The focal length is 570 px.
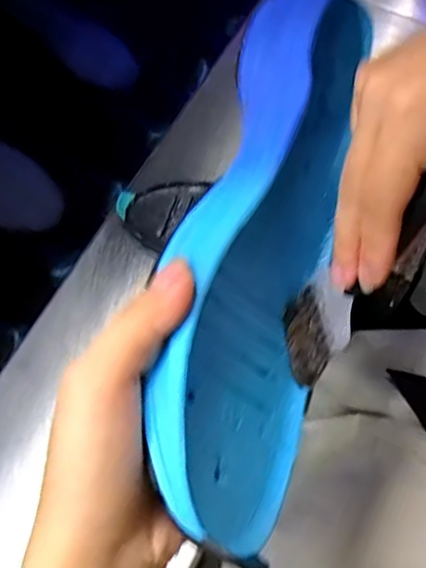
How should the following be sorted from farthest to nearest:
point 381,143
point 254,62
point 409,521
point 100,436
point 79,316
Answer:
point 79,316 > point 409,521 > point 254,62 > point 381,143 > point 100,436

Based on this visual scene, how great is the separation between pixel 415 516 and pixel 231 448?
195 mm

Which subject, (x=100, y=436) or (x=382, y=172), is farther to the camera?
(x=382, y=172)

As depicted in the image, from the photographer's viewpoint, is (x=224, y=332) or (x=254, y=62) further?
(x=254, y=62)

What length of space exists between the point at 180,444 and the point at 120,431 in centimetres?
2.1

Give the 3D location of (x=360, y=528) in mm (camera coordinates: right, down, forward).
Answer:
(99, 164, 378)

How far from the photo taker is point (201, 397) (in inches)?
8.54

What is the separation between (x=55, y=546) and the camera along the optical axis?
0.185m

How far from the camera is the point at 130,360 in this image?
0.189m

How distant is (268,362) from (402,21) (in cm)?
55.5

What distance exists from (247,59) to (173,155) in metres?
0.328

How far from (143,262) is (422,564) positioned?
1.161ft

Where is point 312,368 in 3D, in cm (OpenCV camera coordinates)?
(4.9, 4.1, 27.6)

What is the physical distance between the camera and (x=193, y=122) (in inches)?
23.53

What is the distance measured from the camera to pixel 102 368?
0.186m

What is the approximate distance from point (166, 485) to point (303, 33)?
20.3 centimetres

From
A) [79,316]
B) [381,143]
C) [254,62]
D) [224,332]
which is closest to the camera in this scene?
[381,143]

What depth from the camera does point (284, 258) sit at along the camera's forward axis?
283mm

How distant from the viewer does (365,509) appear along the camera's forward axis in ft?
1.263

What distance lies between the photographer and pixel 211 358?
226 millimetres

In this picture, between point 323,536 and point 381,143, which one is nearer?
point 381,143

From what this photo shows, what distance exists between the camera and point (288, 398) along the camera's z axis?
0.874 feet

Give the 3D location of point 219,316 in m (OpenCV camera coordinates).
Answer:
(0.003, 0.013, 0.235)
